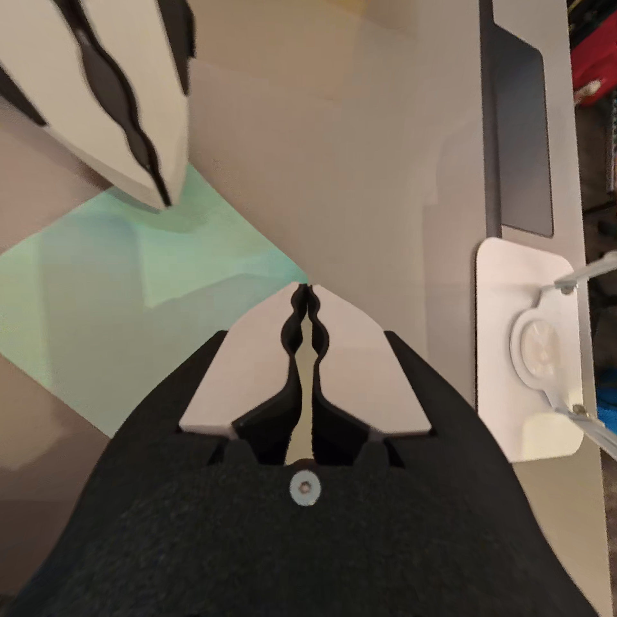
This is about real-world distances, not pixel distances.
Distance between the spot at pixel (275, 77) and the spot at pixel (304, 179) please
About 8.5 cm

How far from the camera would you say the spot at pixel (275, 77) is?
About 21.0 cm

How far is the spot at pixel (429, 176) from where the picture was taken?
About 25.8 cm

